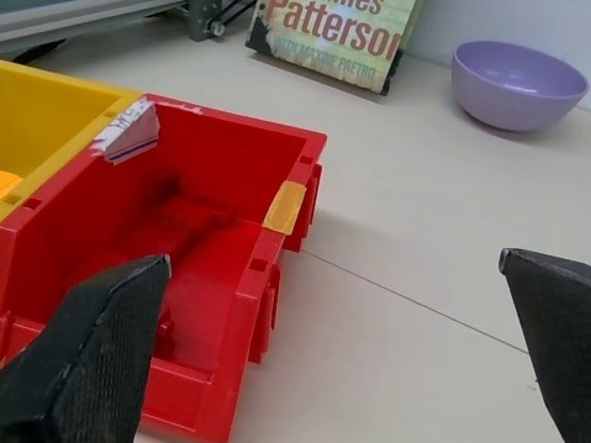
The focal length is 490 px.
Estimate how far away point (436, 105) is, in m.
0.525
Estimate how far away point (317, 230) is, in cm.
34.7
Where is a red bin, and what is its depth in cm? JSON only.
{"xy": [201, 311], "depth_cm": 27.4}
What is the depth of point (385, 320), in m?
0.294
